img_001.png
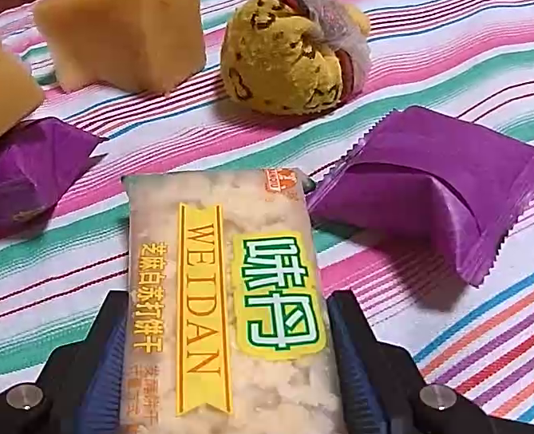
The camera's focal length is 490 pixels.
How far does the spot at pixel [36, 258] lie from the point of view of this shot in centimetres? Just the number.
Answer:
16.0
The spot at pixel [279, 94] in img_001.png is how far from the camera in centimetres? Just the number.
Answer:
18.6
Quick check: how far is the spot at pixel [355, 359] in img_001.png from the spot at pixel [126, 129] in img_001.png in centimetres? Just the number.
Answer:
15.5
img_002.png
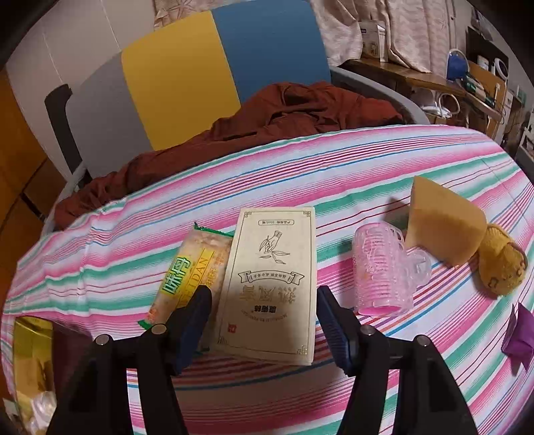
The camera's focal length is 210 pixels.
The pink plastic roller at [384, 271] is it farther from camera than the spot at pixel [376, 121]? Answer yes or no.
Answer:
No
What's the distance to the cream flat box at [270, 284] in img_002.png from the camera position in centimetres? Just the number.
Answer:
12.4
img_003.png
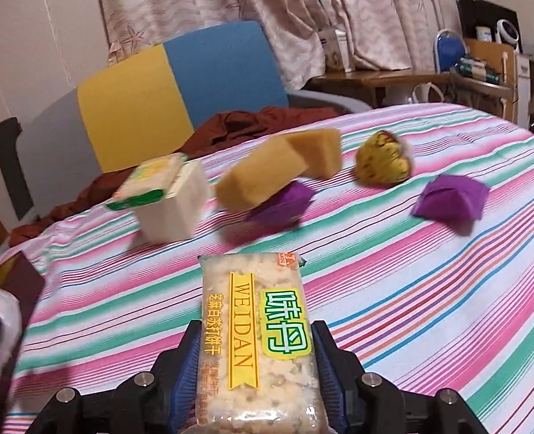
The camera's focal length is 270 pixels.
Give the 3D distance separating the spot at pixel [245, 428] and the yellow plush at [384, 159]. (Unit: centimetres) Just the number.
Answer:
24.2
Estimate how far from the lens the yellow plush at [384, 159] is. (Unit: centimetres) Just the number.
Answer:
23.9
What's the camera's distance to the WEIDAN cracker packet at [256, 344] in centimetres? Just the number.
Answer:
9.8
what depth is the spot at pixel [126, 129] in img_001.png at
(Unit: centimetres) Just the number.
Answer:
21.0
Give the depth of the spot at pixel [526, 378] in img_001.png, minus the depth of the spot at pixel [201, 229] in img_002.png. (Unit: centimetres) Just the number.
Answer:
-6.8
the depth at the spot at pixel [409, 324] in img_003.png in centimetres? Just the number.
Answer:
12.6
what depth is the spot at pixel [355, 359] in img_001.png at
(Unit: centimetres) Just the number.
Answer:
9.7
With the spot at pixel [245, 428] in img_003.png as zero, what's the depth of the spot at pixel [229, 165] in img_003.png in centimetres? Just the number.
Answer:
33.2
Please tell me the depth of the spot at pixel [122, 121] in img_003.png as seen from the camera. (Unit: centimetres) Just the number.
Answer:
85.2
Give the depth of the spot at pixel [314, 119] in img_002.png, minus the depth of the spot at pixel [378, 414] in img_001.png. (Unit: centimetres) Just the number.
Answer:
30.6
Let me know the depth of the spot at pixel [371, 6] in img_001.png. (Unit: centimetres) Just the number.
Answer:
27.2
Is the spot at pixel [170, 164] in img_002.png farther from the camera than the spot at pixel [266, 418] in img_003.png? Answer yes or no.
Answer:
Yes
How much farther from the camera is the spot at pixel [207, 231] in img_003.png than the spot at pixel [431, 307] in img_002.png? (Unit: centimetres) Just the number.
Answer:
14.8
